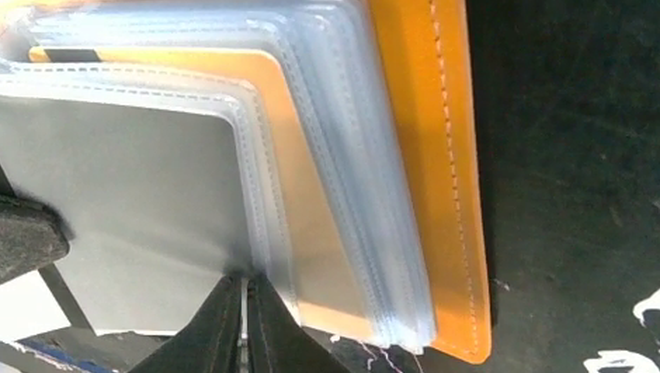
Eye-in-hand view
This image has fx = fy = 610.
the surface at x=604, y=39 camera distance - 9 centimetres.
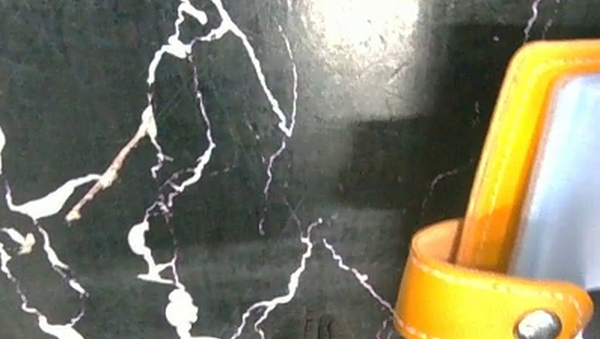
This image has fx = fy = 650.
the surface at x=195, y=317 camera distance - 18 centimetres.
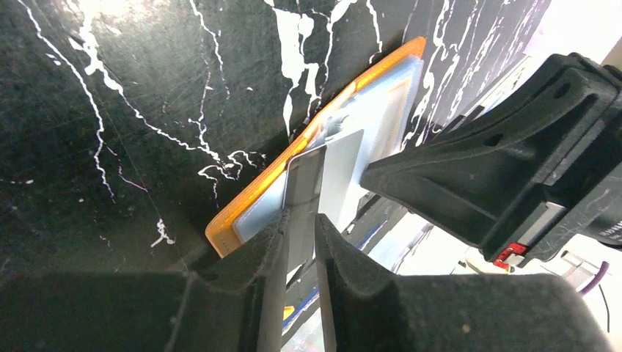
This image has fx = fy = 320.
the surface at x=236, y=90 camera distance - 11 centimetres.
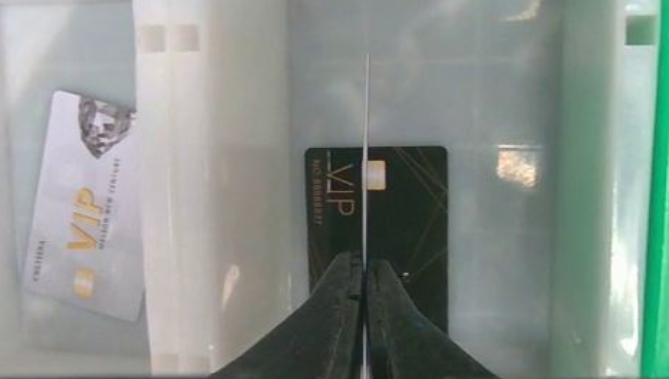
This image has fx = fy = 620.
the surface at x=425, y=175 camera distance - 23 centimetres.
